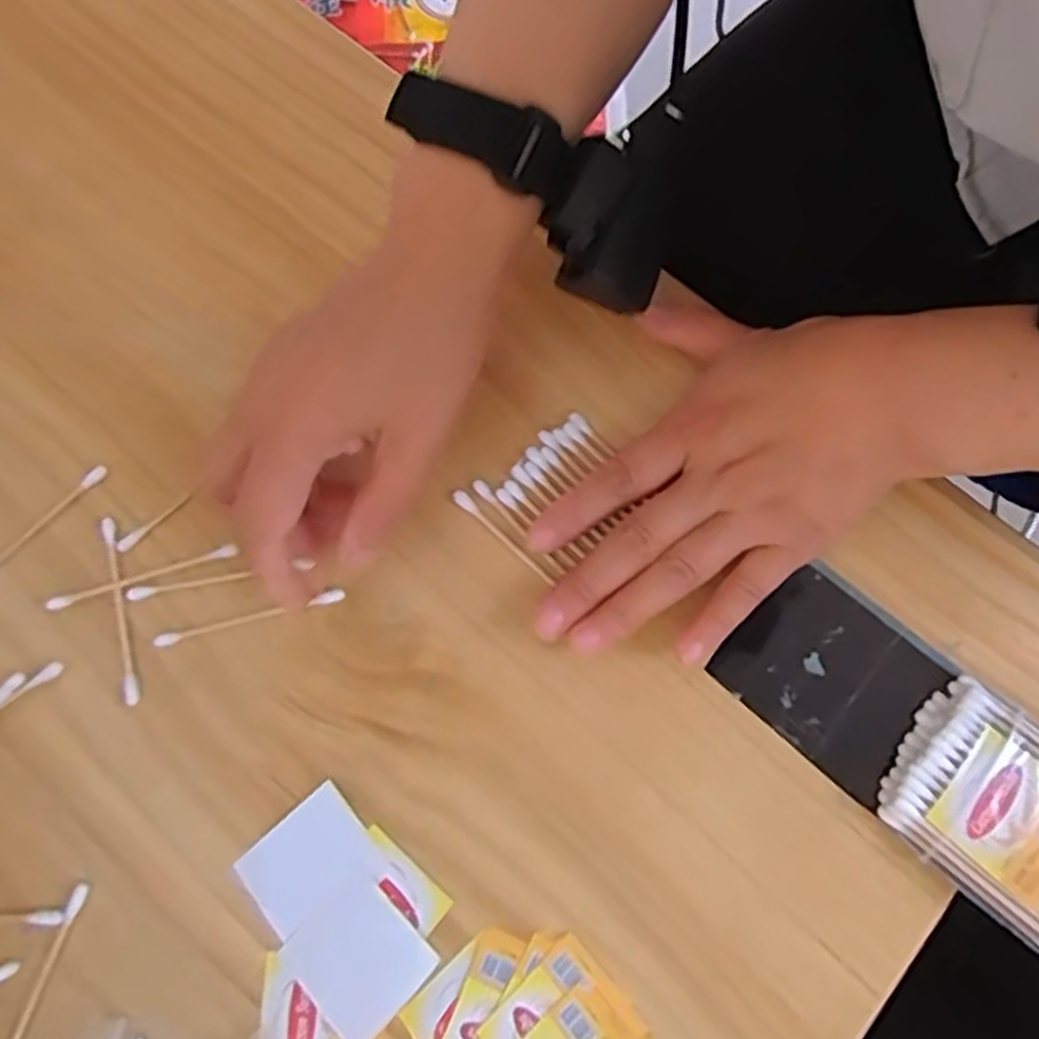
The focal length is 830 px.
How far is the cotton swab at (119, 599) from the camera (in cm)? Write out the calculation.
Edge pixels: (107, 515), (133, 707)
Real span ≈ 7.5 cm
Span in pixels = sqrt((133 - 107)^2 + (707 - 515)^2) = 194 px
Depth = focal length * real span / span in pixels = 830 * 7.5 / 194 = 32.1 cm
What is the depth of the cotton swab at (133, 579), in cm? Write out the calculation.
Edge pixels: (45, 607), (238, 549)
Real span ≈ 7.8 cm
Span in pixels = sqrt((238 - 45)^2 + (607 - 549)^2) = 202 px
Depth = focal length * real span / span in pixels = 830 * 7.8 / 202 = 32.0 cm
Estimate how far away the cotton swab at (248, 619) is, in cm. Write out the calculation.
Edge pixels: (151, 644), (345, 594)
Real span ≈ 7.7 cm
Span in pixels = sqrt((345 - 151)^2 + (644 - 594)^2) = 200 px
Depth = focal length * real span / span in pixels = 830 * 7.7 / 200 = 32.0 cm
